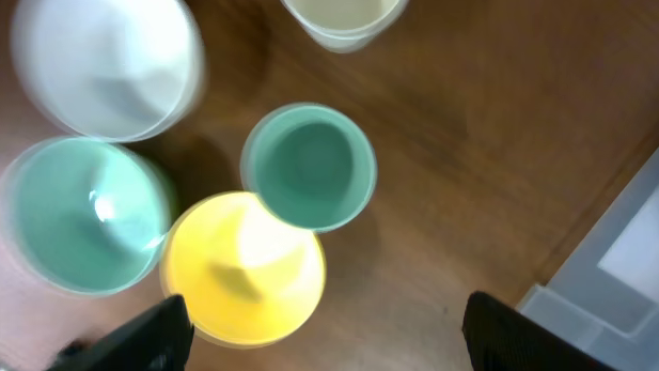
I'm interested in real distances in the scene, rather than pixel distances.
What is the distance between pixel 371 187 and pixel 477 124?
13.3 cm

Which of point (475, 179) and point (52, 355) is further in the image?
point (52, 355)

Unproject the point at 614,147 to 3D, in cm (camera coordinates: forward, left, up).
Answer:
(28.3, -23.6, 3.2)

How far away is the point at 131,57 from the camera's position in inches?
10.94

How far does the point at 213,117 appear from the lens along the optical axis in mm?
288

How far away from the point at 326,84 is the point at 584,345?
0.33m

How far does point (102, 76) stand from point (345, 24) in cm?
20.1

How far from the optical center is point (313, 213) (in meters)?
0.24

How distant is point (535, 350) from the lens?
6.4 cm

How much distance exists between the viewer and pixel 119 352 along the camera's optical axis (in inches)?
2.54

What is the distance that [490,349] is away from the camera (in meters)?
0.08

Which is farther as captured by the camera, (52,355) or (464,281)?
(52,355)

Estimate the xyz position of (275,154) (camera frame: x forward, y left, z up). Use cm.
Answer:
(25.7, 4.0, 2.3)

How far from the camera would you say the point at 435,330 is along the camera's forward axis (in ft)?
1.02

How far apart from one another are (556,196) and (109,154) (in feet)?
1.22

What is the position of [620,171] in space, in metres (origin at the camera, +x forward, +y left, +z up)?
(0.286, -0.243, 0.012)

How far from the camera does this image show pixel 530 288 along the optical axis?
11.91 inches

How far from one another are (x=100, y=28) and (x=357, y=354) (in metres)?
0.35

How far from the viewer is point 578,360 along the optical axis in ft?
0.19

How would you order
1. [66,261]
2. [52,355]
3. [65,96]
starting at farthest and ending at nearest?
1. [52,355]
2. [66,261]
3. [65,96]

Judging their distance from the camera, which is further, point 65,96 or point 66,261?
point 66,261

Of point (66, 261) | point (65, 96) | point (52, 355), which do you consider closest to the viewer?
point (65, 96)

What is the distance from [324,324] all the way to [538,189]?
0.722ft
